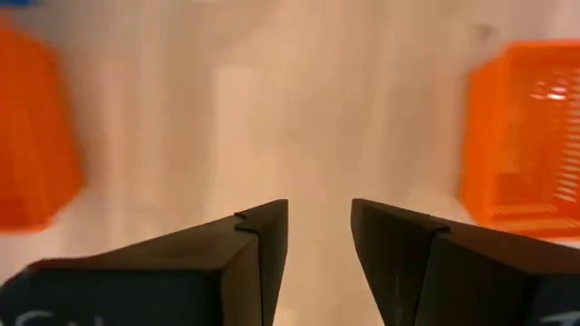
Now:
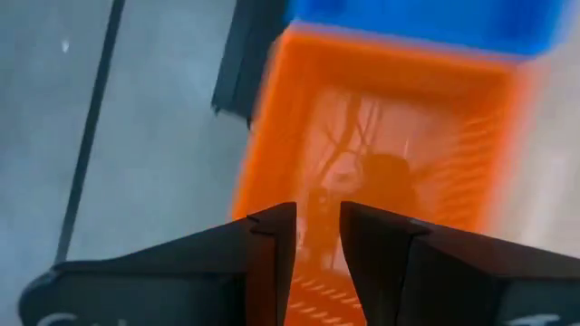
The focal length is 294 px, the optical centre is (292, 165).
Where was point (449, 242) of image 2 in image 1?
on the gripper
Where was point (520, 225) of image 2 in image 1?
[117, 126]
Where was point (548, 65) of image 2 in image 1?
[100, 16]
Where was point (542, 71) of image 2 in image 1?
[97, 20]
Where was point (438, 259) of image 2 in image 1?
on the gripper
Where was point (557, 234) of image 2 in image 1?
[137, 126]
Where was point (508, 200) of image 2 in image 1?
[106, 111]
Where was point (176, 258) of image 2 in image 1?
on the gripper
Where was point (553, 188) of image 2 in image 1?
[126, 98]
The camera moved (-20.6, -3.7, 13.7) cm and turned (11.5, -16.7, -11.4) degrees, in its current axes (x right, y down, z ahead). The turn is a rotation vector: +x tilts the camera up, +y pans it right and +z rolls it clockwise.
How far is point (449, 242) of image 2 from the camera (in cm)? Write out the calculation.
Match in image 1: it moves with the camera, so can't triangulate
Estimated depth ≈ 5.5 cm
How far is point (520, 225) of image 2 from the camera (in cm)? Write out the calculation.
Match in image 1: (117, 126)
Lens distortion: small
With the camera's turn undone = (117, 126) rotated by (-11.5, 16.7, 11.4) degrees = (224, 165)
Disparity in x = 224 - 520 = -296 px
Pixels from centre = 224 - 292 = -68 px
Depth = (focal length · move right - pixels from centre · move ahead) / disparity = (294 · (-20.6) - (-68) · 13.7) / (-296) = (-6056.4 - (-931.6)) / (-296) = -5124.8 / (-296) = 17.3 cm
